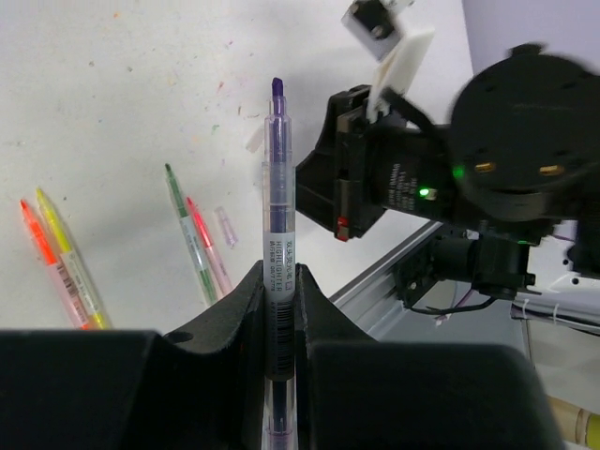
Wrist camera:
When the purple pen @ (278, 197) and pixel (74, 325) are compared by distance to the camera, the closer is the purple pen @ (278, 197).
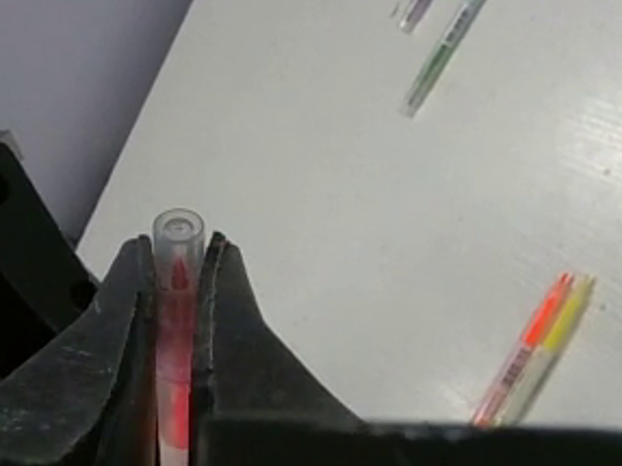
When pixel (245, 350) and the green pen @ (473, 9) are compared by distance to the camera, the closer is pixel (245, 350).
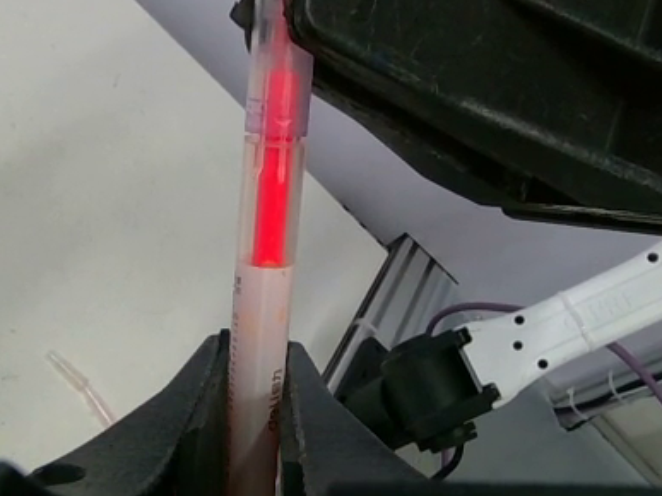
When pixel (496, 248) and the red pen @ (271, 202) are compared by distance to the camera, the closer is the red pen @ (271, 202).
